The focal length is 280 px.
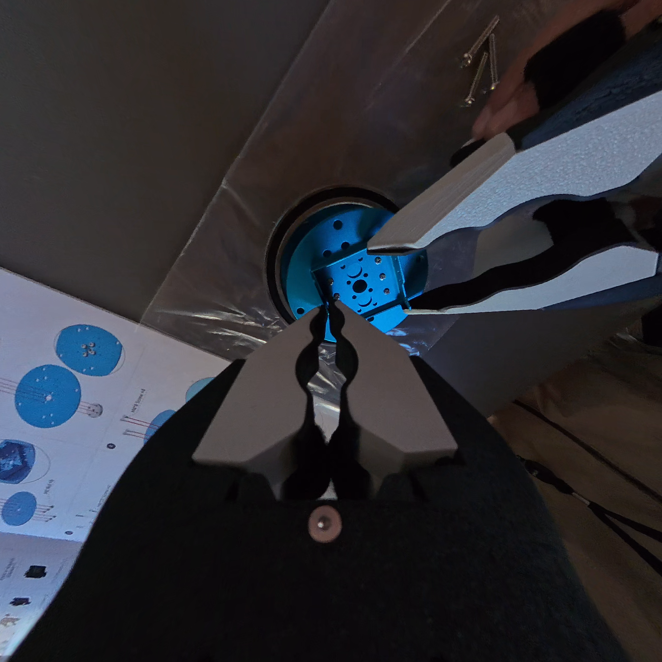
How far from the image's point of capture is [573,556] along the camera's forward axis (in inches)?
9.91

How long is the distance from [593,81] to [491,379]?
0.692 feet

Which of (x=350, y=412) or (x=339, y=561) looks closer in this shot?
(x=339, y=561)

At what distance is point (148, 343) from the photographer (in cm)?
17.4

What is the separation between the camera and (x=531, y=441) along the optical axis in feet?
1.093

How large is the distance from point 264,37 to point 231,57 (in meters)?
0.017

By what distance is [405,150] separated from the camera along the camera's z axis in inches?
6.05

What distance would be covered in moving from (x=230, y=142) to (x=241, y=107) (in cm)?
1.6

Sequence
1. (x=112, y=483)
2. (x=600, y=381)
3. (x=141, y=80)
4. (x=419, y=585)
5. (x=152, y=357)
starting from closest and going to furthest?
(x=419, y=585) < (x=141, y=80) < (x=152, y=357) < (x=112, y=483) < (x=600, y=381)

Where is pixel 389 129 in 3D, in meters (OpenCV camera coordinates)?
(0.031, -0.107, 0.148)

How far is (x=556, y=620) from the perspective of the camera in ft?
0.130

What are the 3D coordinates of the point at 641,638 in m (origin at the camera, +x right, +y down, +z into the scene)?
(0.231, 0.229, 0.206)

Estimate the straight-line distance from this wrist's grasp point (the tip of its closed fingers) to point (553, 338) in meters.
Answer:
0.206

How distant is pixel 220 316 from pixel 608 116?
0.603 feet

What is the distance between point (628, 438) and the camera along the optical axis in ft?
0.897

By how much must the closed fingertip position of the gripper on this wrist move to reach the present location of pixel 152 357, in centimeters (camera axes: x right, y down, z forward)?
(-11.4, 3.2, 2.5)

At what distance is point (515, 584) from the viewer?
0.141 ft

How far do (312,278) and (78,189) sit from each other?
0.121 metres

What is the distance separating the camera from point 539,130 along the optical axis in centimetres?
8.3

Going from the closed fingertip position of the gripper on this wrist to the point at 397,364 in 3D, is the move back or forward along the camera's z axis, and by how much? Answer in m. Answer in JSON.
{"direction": "back", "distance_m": 0.060}

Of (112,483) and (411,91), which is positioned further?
(112,483)

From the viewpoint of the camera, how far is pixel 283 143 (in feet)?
0.467

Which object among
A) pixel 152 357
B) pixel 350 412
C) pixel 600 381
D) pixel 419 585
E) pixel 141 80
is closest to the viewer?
pixel 419 585

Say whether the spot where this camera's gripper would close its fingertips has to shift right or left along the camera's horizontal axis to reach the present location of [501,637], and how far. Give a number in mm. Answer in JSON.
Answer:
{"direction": "right", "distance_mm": 24}

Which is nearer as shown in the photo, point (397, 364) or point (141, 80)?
point (397, 364)

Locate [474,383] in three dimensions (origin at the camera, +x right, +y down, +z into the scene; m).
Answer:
(0.124, 0.046, 0.241)

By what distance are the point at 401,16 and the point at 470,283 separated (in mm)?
129
